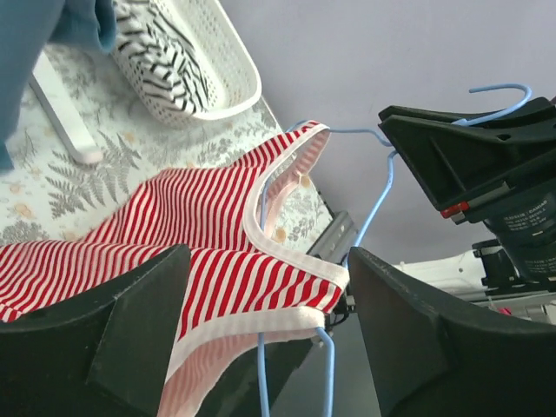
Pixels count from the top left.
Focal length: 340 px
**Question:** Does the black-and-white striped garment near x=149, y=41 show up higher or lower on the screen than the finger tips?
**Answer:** In the image, the black-and-white striped garment near x=149, y=41 appears higher than the finger tips.

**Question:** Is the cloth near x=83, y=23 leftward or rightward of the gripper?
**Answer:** Left, no doubt.

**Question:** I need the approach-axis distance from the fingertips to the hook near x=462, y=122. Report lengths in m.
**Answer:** 0.125 metres in the pointing direction.

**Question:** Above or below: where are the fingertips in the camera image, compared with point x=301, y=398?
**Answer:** In the camera image, the fingertips are above point x=301, y=398.

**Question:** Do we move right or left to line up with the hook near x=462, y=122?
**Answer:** Right, judging by the image.

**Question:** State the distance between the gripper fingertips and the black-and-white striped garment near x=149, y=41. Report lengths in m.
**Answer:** The gap is 0.411 metres.

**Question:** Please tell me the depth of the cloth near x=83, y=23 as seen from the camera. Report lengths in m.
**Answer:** Its depth is about 0.273 metres.

